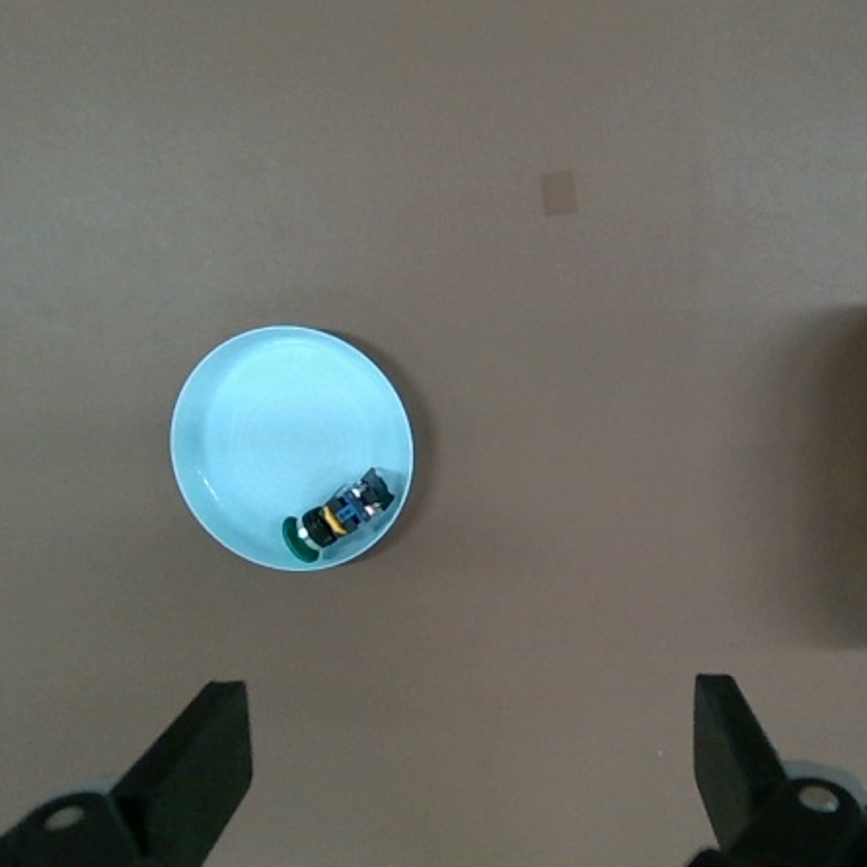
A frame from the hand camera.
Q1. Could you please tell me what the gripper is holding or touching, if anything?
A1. The gripper is open and isn't holding anything.

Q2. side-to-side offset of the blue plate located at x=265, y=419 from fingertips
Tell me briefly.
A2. 0.186 m to the left, more or less.

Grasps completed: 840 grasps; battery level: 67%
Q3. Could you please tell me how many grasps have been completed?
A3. 840 grasps

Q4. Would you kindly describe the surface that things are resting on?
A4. Things are resting on a plain, flat, brownish-grey surface.

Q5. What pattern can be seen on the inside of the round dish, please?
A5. Faint concentric rings

